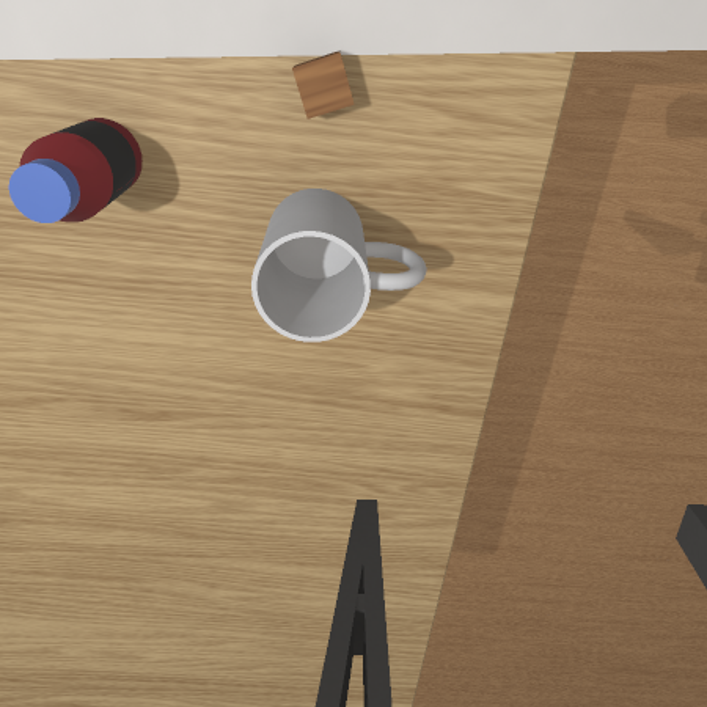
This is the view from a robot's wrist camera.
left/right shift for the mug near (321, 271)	57 millimeters to the left
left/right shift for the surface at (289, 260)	78 millimeters to the left
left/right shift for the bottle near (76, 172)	179 millimeters to the left
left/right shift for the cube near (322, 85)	53 millimeters to the left
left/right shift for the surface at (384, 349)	11 millimeters to the left
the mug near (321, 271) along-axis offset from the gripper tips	313 millimeters
